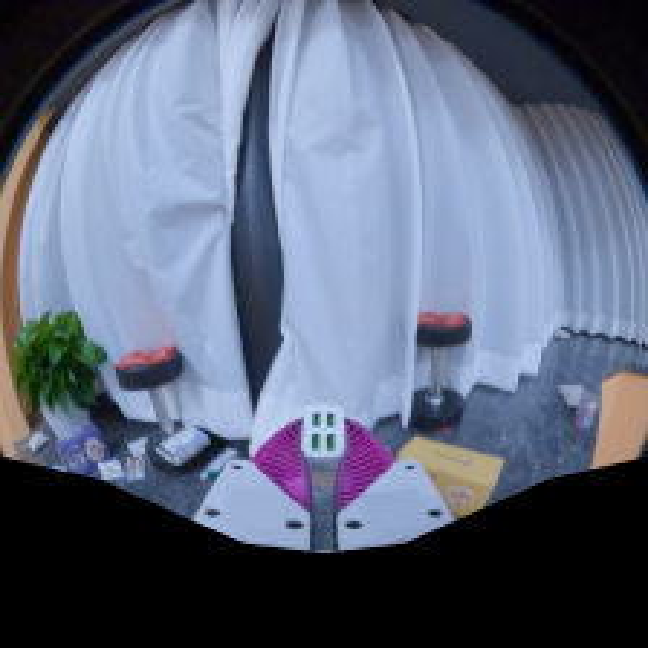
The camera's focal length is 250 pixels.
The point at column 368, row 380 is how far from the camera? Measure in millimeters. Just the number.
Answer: 461
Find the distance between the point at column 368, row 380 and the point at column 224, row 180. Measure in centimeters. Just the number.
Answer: 46.2
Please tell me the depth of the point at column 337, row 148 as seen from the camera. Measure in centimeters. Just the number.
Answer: 35.6
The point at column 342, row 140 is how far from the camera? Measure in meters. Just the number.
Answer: 0.352
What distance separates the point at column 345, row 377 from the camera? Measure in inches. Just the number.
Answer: 17.4
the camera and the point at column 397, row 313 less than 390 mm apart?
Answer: No
